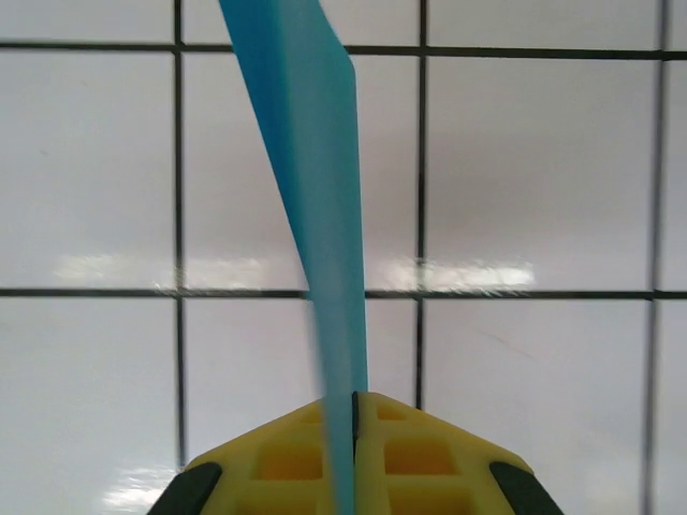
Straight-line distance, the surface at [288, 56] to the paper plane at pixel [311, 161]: 4.2 centimeters.
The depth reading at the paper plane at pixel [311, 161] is 17.0 centimeters.
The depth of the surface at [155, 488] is 17.9 centimeters.
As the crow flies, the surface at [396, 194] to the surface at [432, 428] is 11.8 centimeters.
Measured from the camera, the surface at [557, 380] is 18.0 centimeters away.
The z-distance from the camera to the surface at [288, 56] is 16.7 centimeters.
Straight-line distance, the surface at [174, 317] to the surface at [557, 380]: 16.4 centimeters.
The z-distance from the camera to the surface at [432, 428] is 7.2 centimeters.
